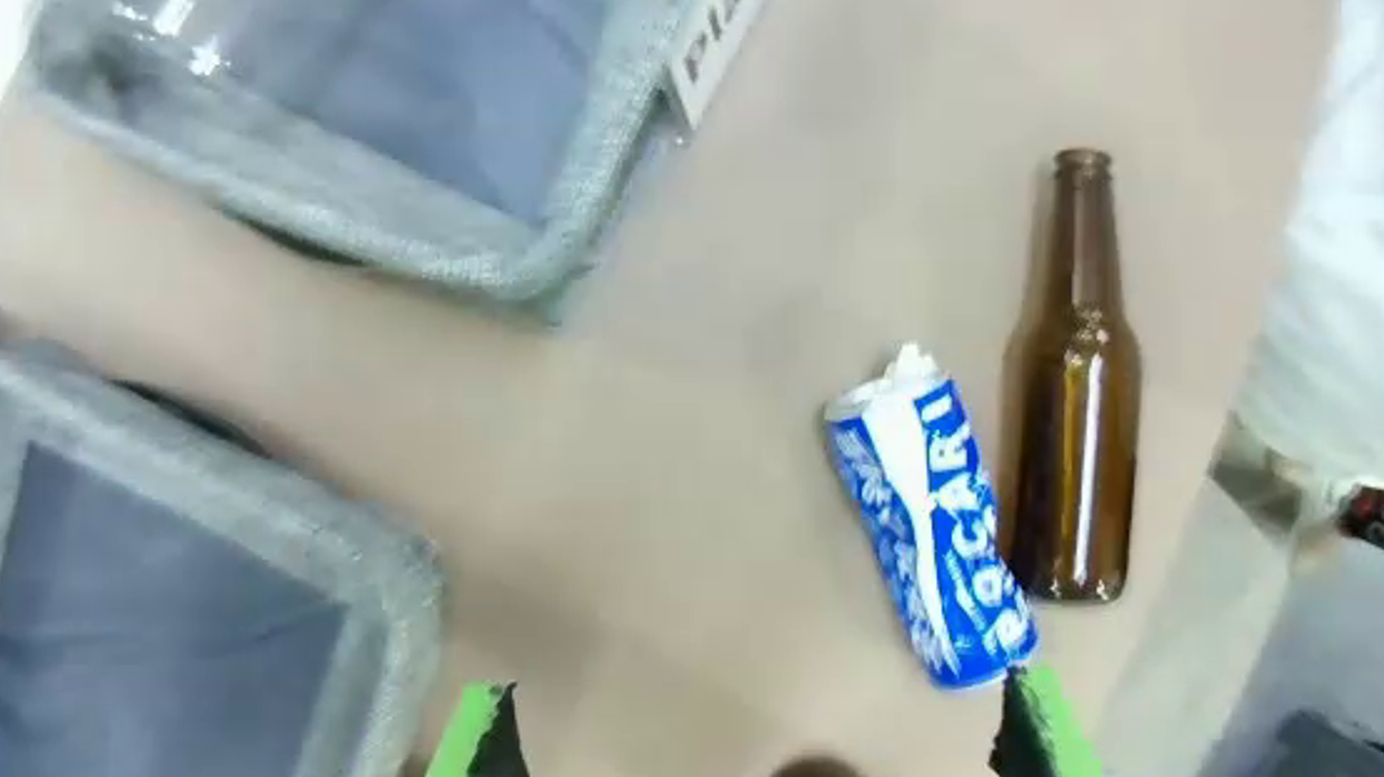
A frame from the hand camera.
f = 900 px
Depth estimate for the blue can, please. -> Measured from the camera, the blue can is 328 millimeters away.
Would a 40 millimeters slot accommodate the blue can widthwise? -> no
